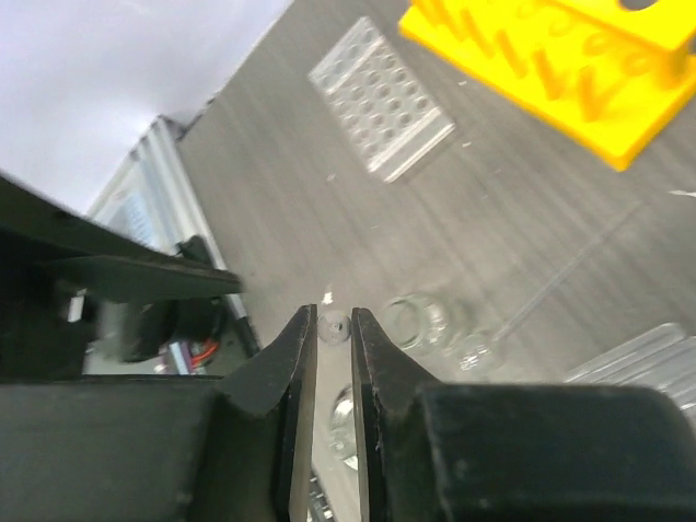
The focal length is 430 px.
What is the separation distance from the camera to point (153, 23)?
50.5 centimetres

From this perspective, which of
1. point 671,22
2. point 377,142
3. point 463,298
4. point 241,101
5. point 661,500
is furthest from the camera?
point 241,101

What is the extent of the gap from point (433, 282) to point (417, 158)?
0.11 m

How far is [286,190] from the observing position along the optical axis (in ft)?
1.53

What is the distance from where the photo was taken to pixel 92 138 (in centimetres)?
59.4

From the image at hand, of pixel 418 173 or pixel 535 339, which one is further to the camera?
pixel 418 173

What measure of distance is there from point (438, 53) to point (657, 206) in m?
0.22

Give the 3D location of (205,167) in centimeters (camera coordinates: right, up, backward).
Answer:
(-18.4, 11.9, -55.0)

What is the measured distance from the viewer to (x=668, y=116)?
0.28 metres

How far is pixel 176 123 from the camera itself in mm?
631

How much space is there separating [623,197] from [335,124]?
26.7 cm

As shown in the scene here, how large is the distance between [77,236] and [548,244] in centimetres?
29.7

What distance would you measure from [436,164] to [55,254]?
29.7 cm

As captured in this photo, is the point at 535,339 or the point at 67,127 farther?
the point at 67,127

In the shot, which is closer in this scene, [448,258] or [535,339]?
[535,339]

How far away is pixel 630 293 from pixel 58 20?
0.60 meters

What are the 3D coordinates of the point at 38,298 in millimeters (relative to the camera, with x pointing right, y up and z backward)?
(-123, -15, -167)

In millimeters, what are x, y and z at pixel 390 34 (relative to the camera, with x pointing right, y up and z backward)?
(41, 220, -418)

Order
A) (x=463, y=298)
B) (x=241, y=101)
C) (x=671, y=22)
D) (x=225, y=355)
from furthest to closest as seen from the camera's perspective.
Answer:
(x=241, y=101), (x=225, y=355), (x=463, y=298), (x=671, y=22)

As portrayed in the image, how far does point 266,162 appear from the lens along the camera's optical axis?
49.0cm

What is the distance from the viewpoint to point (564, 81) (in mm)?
313

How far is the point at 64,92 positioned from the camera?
0.52m

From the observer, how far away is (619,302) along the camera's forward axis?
0.29 m
